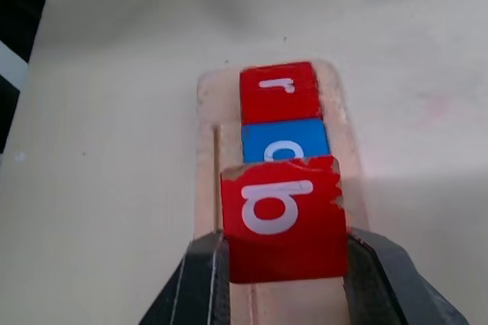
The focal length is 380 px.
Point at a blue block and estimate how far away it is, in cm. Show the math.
Position in the image: (291, 138)
Opposite edges: (242, 144), (325, 136)
Span in the image = sqrt((325 - 242)^2 + (144 - 136)^2) = 83 px
Actual span ≈ 2.7 cm
Depth = focal length * actual span / span in the image = 380 * 2.7 / 83 = 12.4 cm
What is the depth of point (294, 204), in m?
0.095
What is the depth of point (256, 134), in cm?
12.7
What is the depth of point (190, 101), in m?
0.169
